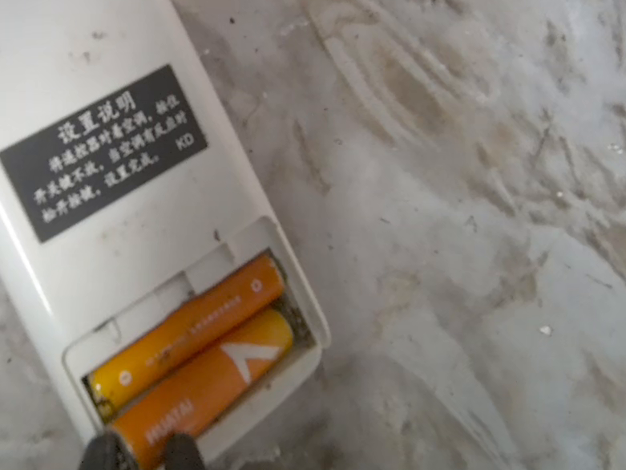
- Roughly how far is pixel <607, 301> from pixel <31, 249> in the actual scene? Tell me briefly.
- Measured in 3D, the distance from pixel <607, 301> to pixel <31, 249> is 17.1 cm.
- camera distance: pixel <31, 249> less than pixel <553, 349>?
- yes
- What distance is pixel <467, 358> from the camera at? Tell me briefly.
- Pixel <467, 358> appears at a camera distance of 16.7 cm.
- Work out how far pixel <260, 122> is from the camera's viewpoint. Tell me briefly.
- Pixel <260, 122> sits 13.1 cm from the camera.
- Find the difference in distance from the camera, pixel <607, 301> versus pixel <97, 172>. Tell me briefly.
- Taking pixel <97, 172> as the reference, pixel <607, 301> is farther away by 10.6 cm.
